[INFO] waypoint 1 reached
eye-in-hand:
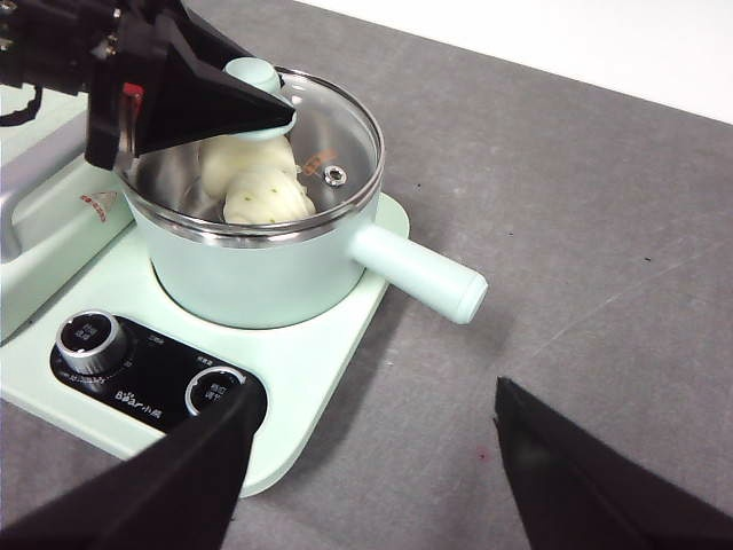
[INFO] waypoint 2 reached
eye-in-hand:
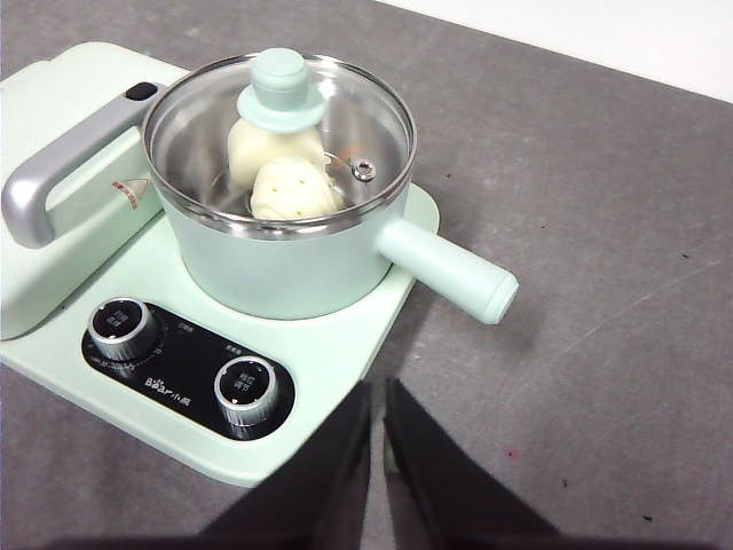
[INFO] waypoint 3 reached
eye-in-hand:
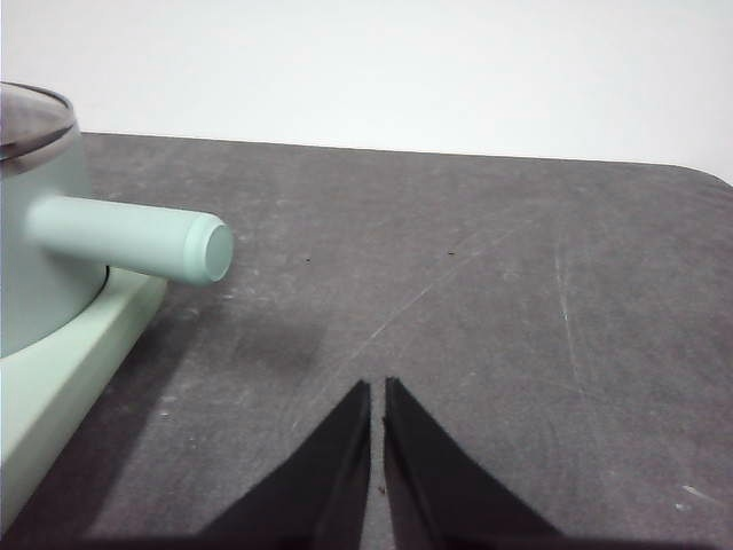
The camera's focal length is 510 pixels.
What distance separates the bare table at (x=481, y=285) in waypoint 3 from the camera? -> 41.9 cm
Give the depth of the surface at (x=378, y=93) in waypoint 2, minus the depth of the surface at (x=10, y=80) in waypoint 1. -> 9.8 cm
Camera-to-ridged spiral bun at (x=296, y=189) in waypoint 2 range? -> 30.1 cm
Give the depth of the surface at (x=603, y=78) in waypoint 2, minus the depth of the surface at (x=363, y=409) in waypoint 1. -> 27.8 cm
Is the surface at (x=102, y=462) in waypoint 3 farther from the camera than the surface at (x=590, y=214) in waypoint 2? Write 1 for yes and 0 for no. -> 0
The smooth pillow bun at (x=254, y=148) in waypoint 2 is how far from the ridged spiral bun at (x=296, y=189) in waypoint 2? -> 5.1 cm
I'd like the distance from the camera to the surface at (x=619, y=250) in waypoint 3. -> 48.6 cm
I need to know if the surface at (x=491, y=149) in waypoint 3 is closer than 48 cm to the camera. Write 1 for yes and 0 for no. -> 0
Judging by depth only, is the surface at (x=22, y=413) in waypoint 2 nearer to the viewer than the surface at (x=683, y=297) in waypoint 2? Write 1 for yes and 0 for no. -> 1
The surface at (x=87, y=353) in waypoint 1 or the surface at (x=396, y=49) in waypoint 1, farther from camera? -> the surface at (x=396, y=49) in waypoint 1
